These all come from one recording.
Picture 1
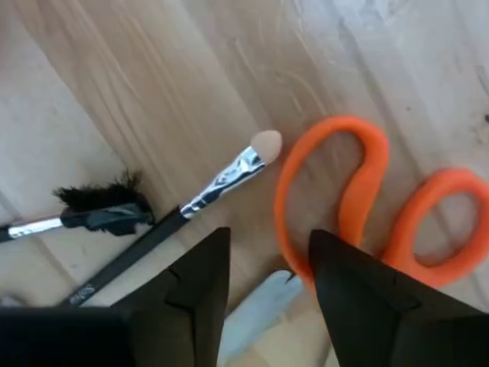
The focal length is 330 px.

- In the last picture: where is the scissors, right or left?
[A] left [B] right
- [B]
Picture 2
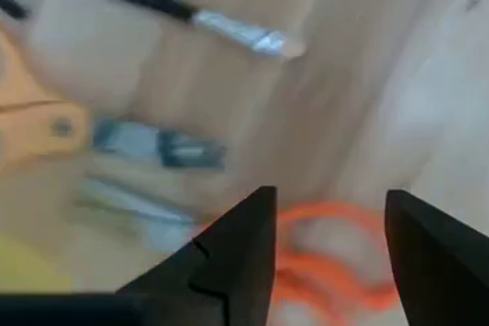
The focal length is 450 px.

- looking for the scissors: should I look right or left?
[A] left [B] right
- [A]
